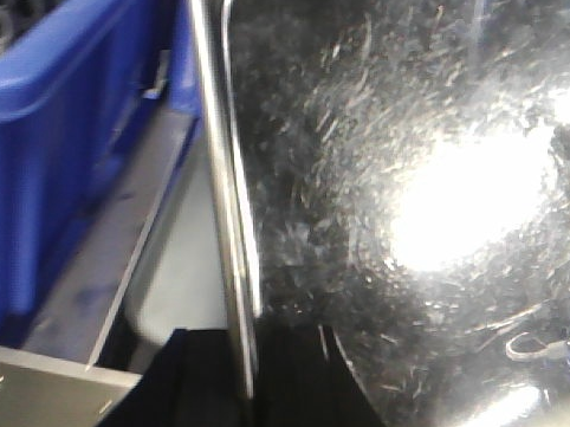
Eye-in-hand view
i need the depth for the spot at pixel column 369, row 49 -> The depth of the spot at pixel column 369, row 49 is 15 centimetres.
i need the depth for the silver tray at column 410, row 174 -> The depth of the silver tray at column 410, row 174 is 15 centimetres.
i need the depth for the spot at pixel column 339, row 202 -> The depth of the spot at pixel column 339, row 202 is 15 centimetres.
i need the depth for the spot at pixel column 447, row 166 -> The depth of the spot at pixel column 447, row 166 is 16 centimetres.
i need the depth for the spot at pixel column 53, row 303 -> The depth of the spot at pixel column 53, row 303 is 33 centimetres.
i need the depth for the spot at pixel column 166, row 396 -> The depth of the spot at pixel column 166, row 396 is 9 centimetres.
